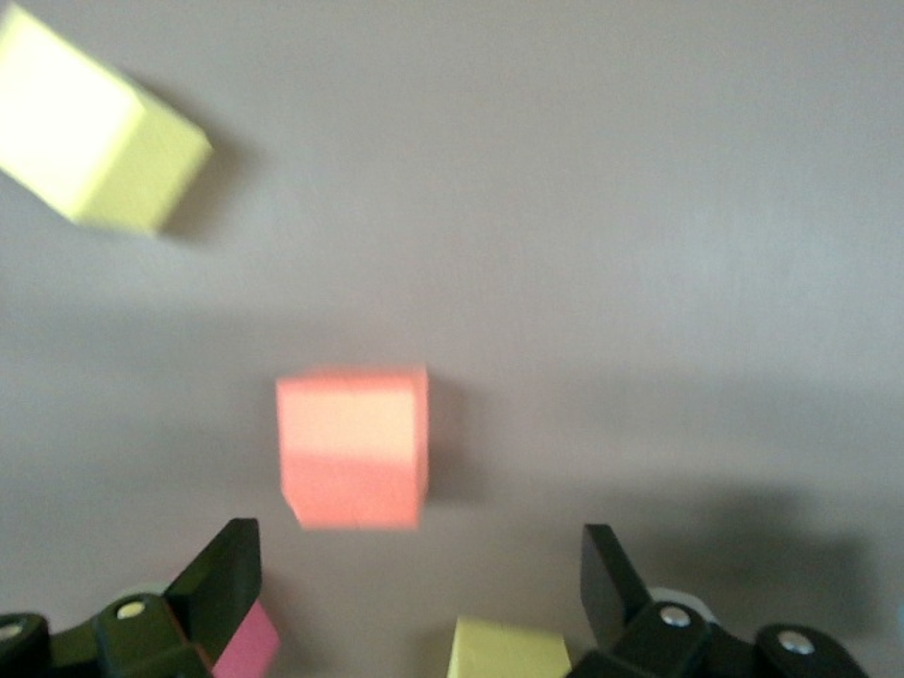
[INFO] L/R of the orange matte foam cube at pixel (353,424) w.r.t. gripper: left
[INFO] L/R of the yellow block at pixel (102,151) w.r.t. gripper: left
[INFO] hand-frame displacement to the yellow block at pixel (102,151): 13.9 centimetres left, 13.7 centimetres up, 7.6 centimetres forward
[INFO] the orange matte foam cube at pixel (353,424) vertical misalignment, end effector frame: 2.3 centimetres up
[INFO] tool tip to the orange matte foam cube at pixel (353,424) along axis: 7.0 centimetres
